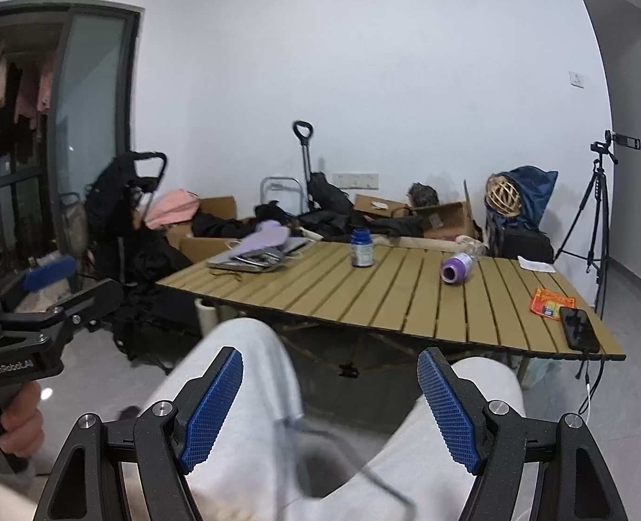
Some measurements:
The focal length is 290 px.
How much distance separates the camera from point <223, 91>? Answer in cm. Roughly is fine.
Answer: Estimated at 166 cm.
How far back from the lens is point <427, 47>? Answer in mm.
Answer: Depth: 1127 mm.
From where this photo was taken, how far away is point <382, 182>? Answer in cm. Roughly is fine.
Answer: Maybe 146 cm.
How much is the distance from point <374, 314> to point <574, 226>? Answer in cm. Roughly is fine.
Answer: My estimate is 118 cm.
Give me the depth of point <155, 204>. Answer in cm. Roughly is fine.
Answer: That's 170 cm.
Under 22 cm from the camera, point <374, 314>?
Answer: No.
